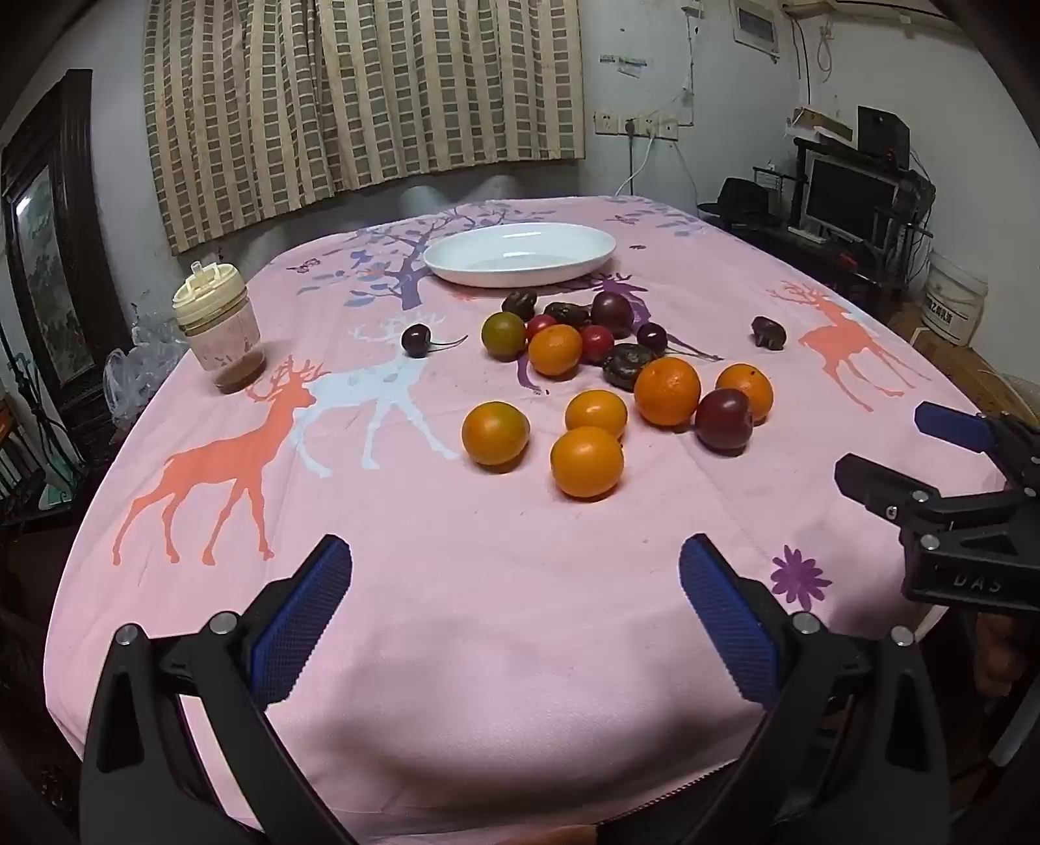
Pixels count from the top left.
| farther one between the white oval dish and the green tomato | the white oval dish |
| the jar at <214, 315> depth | 11 inches |
